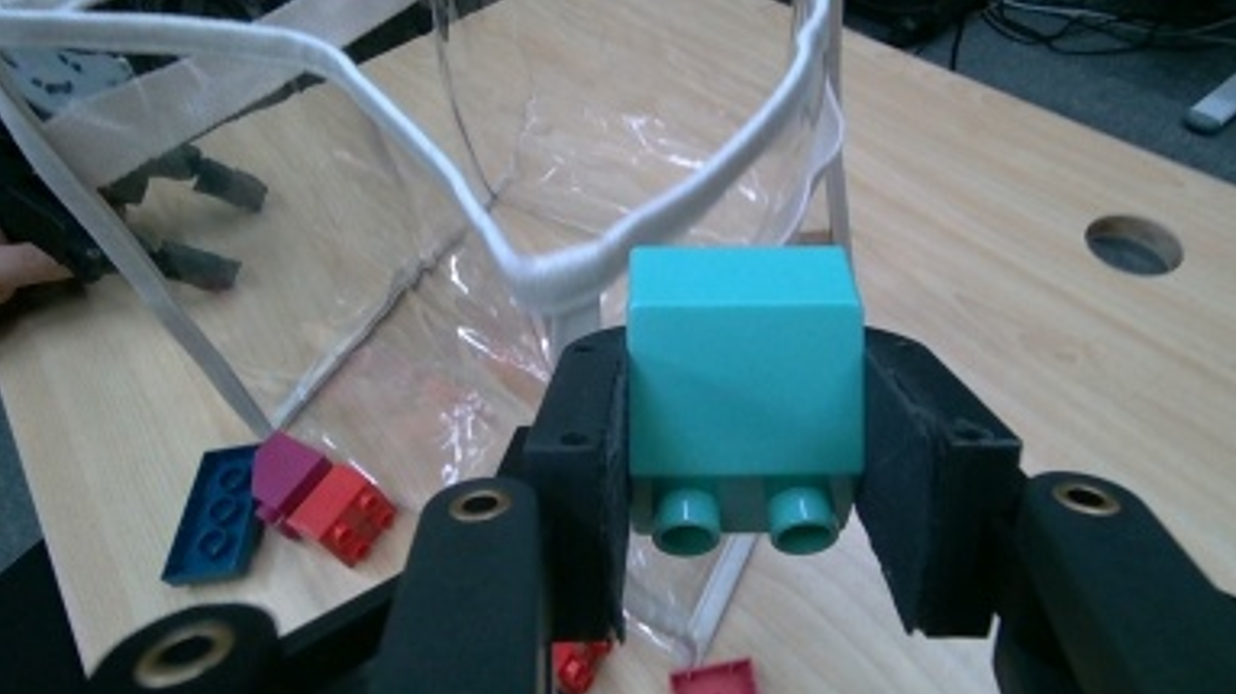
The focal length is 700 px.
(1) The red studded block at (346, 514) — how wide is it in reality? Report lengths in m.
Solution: 0.035 m
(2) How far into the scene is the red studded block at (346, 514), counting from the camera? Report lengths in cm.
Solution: 29.2 cm
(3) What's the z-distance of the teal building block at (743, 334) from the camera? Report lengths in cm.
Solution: 9.5 cm
